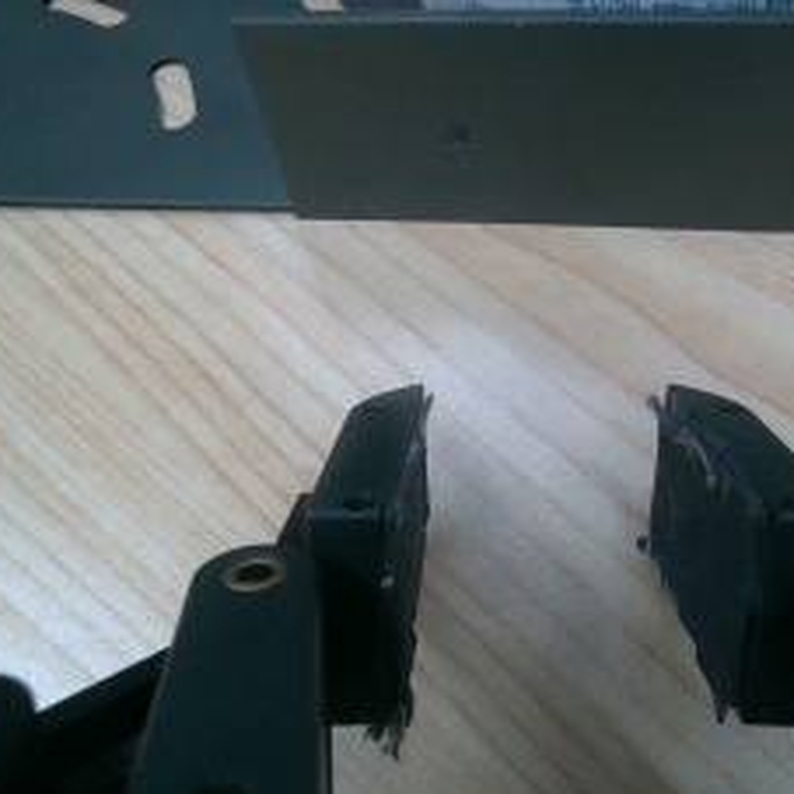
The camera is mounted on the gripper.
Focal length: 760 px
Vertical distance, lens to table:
4 in
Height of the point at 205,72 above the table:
0 in
